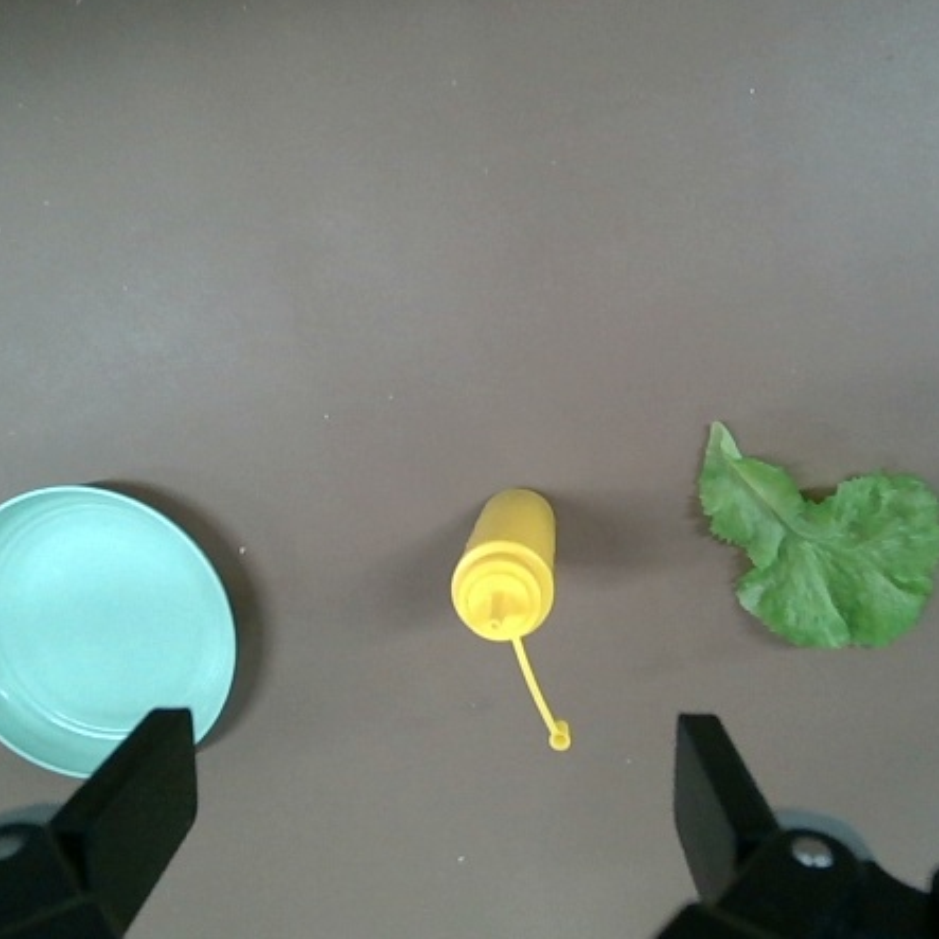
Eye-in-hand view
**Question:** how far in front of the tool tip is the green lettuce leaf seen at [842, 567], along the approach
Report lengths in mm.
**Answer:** approximately 325 millimeters

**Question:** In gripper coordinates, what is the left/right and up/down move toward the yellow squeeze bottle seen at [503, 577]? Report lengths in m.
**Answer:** right 0.016 meters, then down 0.028 meters

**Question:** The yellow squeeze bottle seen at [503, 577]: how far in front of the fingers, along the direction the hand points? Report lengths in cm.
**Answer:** approximately 20.0 centimeters

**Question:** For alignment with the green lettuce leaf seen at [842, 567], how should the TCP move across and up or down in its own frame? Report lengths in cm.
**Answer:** right 22.3 centimeters, then down 5.9 centimeters

